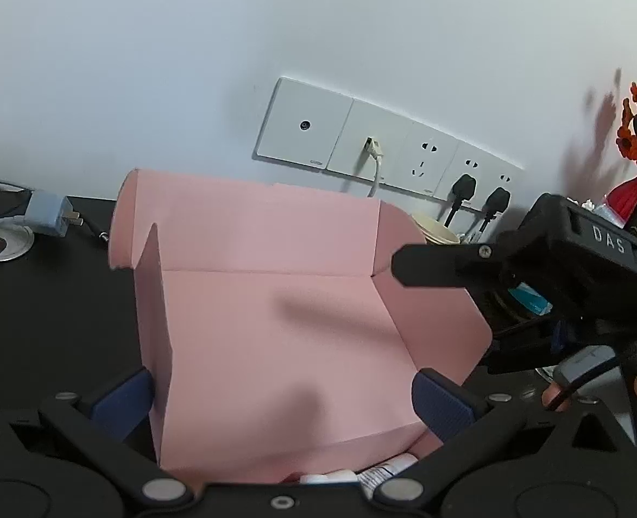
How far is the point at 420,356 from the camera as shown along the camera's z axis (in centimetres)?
24.4

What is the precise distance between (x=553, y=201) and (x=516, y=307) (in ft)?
1.36

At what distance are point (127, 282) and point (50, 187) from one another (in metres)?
0.17

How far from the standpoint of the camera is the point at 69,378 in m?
0.21

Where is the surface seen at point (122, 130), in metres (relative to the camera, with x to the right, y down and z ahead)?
(-0.192, -0.130, 0.355)

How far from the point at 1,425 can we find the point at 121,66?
355 millimetres

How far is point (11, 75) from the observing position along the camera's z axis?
0.892 ft

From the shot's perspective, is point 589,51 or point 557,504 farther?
point 589,51

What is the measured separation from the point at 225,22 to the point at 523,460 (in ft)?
1.29

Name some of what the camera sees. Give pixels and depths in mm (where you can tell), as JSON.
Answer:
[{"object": "pink cardboard box", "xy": [282, 323]}, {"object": "blue plug", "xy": [51, 212], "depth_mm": 274}]

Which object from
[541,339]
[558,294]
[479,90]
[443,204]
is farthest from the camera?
[443,204]

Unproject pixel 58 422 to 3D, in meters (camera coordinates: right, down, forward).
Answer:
(-0.058, 0.037, 0.073)

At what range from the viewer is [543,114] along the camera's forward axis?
0.53 meters

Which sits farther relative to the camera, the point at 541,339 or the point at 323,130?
the point at 323,130

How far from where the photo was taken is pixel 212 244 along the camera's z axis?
22.9 cm

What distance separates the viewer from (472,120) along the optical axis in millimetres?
497

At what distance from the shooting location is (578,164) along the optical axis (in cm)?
62.7

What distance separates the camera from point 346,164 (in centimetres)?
47.1
